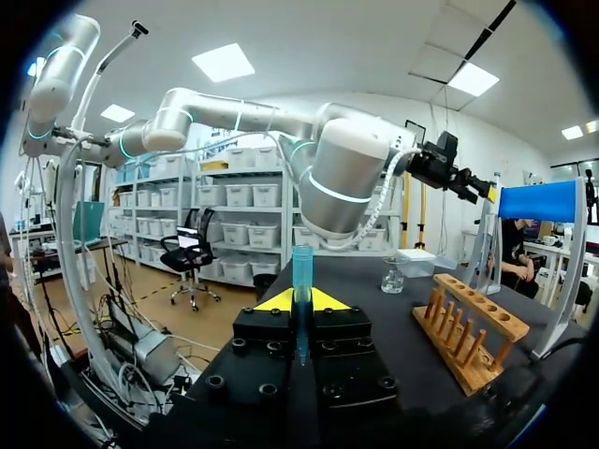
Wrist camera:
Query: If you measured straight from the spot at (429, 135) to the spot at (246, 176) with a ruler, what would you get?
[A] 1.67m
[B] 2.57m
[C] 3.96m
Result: [B] 2.57m
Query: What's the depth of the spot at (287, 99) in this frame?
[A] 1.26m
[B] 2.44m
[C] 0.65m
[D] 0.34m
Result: [B] 2.44m
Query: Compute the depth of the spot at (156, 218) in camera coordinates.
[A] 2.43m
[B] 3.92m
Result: [A] 2.43m
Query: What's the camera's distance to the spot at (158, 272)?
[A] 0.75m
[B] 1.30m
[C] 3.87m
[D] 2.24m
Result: [D] 2.24m
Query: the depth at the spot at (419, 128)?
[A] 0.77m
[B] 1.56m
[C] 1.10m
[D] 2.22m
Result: [B] 1.56m
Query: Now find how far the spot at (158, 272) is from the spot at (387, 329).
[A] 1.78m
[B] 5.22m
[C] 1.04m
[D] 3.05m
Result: [D] 3.05m
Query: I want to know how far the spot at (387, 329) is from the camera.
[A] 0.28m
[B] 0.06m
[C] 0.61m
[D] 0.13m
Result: [A] 0.28m
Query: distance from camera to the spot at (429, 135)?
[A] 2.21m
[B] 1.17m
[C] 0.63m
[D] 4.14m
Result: [A] 2.21m
